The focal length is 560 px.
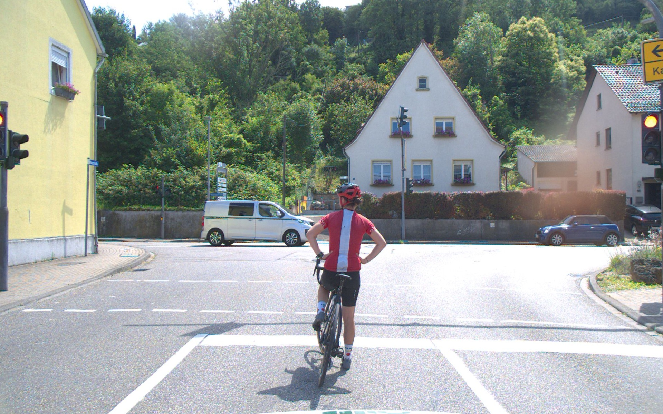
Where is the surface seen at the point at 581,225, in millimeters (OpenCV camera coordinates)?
(11323, 944, 25837)

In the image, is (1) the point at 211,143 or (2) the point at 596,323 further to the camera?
(1) the point at 211,143

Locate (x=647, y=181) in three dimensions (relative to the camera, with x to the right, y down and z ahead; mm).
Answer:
(19346, -1302, 34676)

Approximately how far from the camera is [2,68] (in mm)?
13134

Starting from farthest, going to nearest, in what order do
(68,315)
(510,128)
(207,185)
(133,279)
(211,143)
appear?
(510,128) → (211,143) → (207,185) → (133,279) → (68,315)

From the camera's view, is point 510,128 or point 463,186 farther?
point 510,128

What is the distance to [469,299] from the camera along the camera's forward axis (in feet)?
30.5

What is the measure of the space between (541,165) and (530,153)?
13.0 feet

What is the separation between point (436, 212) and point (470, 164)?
6863mm

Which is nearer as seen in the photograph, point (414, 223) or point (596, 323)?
point (596, 323)

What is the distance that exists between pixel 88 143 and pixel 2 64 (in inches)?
168

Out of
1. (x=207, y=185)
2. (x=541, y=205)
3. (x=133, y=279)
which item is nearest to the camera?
(x=133, y=279)

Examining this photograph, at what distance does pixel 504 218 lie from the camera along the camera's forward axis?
29921mm

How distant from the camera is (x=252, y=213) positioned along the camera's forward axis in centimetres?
2358

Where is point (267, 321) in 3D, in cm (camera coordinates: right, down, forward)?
(-93, 150, 746)

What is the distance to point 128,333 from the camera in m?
6.88

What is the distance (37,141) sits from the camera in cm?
1452

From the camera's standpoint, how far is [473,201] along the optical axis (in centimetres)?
2988

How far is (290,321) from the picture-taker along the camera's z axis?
7441mm

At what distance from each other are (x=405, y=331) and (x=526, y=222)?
81.1ft

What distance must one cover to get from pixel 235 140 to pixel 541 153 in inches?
1117

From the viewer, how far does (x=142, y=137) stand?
4271 cm

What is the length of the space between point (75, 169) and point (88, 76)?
290cm
